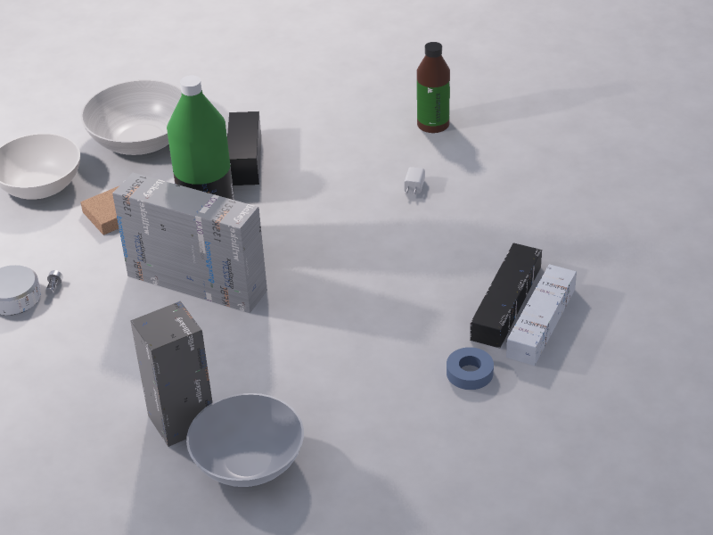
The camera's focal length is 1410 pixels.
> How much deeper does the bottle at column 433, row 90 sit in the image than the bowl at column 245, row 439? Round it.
Roughly 0.5 m farther from the camera.
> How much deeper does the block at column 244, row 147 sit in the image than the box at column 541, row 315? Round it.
Roughly 0.3 m farther from the camera.
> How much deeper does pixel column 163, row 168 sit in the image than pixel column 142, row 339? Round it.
Roughly 0.6 m farther from the camera.
